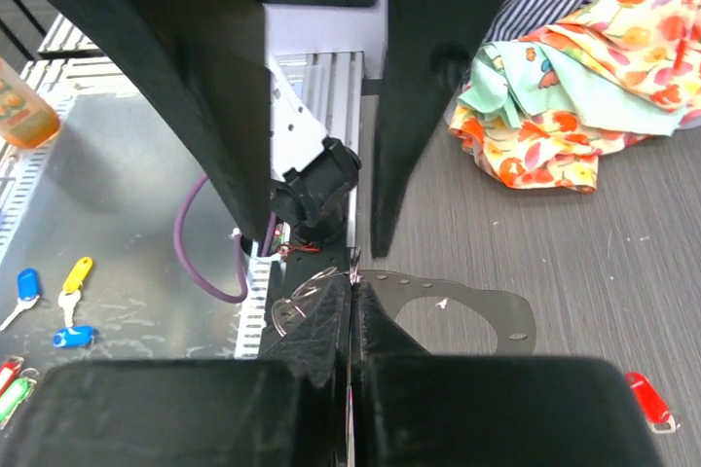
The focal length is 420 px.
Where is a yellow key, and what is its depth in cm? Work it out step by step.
Pixel: (82, 267)
Edges: (67, 293), (88, 257)
Apparent span = √((88 - 67)² + (293 - 257)²) = 42 px
Physical span ≈ 5.0 cm
Distance = focal length · physical span / apparent span = 420 · 5.0 / 42 = 50.0 cm
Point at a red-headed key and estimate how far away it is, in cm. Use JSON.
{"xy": [8, 372], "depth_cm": 46.9}
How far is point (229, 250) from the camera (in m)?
0.521
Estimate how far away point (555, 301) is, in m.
0.456
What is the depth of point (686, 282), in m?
0.452
